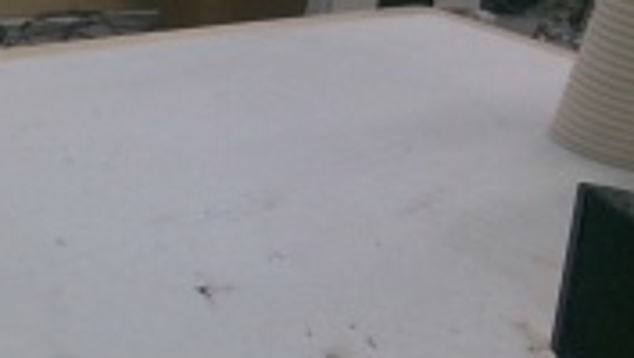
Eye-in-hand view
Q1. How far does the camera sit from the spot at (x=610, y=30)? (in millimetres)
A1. approx. 449 mm

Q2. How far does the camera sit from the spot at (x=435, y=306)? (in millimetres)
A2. approx. 289 mm

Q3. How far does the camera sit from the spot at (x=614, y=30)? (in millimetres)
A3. approx. 448 mm

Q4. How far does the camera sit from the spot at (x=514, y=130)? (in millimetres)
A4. approx. 489 mm

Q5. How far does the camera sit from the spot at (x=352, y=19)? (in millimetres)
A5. approx. 675 mm

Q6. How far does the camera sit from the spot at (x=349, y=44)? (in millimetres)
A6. approx. 601 mm

